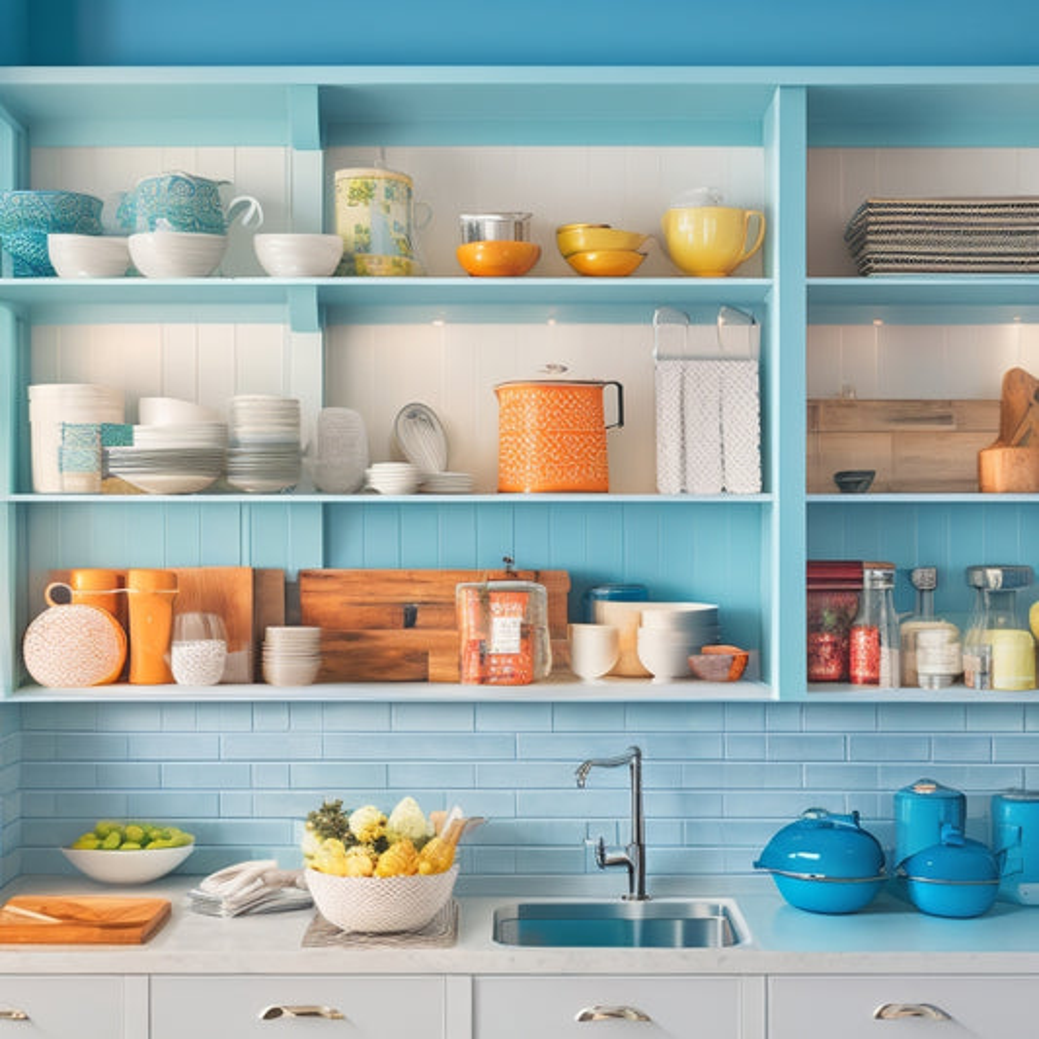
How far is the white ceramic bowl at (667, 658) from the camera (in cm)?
299.2
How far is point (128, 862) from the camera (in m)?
2.971
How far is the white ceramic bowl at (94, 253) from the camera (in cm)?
291.4
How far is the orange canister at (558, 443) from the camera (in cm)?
296.7
